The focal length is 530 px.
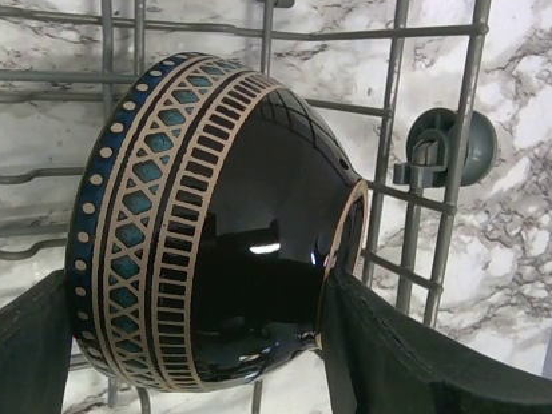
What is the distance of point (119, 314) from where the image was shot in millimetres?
126

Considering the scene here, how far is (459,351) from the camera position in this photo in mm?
91

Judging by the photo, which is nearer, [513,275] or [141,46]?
[141,46]

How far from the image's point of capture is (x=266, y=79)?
6.03 inches

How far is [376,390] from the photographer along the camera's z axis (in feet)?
0.364

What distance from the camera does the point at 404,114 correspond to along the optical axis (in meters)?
0.303

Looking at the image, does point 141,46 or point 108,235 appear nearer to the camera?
point 108,235

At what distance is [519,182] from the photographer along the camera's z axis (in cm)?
38.1

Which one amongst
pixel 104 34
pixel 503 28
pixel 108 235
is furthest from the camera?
pixel 503 28

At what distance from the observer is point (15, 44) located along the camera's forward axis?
18.5 centimetres

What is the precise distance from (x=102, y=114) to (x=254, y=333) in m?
0.122

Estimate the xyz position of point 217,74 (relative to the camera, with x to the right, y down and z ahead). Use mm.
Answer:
(-16, -36, 143)

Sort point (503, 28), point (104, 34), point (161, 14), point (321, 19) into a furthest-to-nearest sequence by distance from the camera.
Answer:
point (503, 28) → point (321, 19) → point (161, 14) → point (104, 34)

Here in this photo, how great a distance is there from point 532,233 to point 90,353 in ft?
1.188

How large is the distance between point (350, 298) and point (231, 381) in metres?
0.044

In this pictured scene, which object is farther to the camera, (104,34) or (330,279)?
(104,34)

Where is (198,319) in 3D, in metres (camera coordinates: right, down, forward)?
(-0.019, 0.028, 0.127)

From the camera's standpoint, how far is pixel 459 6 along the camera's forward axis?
1.003 ft

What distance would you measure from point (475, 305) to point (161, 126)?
1.073 feet

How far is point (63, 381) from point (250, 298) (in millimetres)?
52

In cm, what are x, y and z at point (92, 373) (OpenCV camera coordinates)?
(-8.5, 7.7, 23.5)

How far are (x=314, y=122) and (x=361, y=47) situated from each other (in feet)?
0.449

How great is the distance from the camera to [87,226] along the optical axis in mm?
124
